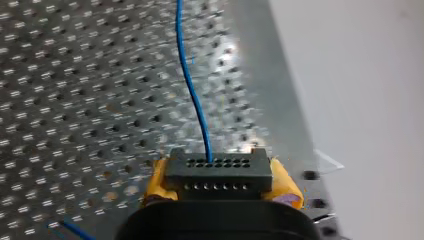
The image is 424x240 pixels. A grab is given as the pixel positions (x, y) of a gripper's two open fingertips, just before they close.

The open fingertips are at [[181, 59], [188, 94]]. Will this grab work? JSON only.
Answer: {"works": false, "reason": "too_narrow"}

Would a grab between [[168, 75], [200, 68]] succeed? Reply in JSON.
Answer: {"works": true}

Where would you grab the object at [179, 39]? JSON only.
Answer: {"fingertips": [[170, 75], [198, 72]]}

